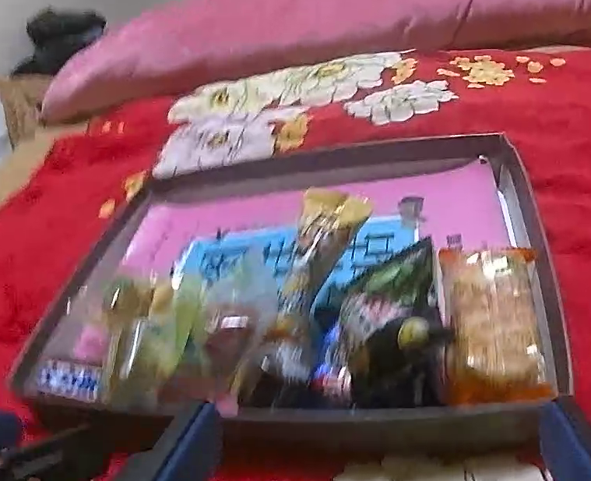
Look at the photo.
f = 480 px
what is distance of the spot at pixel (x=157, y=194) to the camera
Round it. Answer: 42cm
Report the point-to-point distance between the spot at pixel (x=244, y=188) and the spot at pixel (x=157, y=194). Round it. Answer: 8cm
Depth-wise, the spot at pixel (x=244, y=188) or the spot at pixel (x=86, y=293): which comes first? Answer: The spot at pixel (x=86, y=293)
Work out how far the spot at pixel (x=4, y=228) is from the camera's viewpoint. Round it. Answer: 50cm
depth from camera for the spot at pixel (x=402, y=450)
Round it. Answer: 18cm
